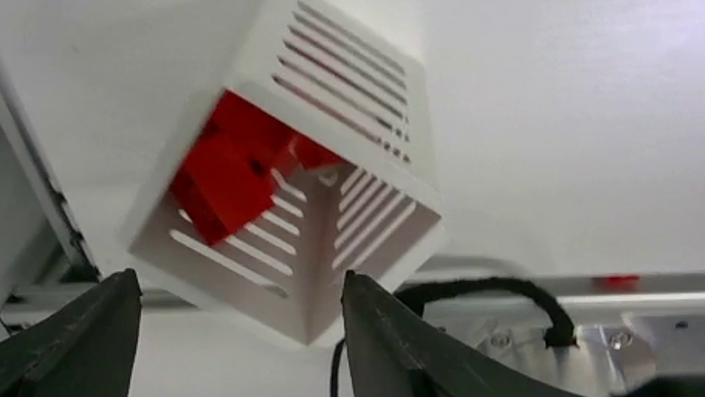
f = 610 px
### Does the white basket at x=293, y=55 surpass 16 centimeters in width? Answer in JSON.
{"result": false}

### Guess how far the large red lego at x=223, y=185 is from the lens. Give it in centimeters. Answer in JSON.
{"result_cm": 21}

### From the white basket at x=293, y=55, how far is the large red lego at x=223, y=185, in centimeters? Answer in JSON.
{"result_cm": 5}

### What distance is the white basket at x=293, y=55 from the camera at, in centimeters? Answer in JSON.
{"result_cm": 20}

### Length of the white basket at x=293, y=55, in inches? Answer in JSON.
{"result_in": 5}

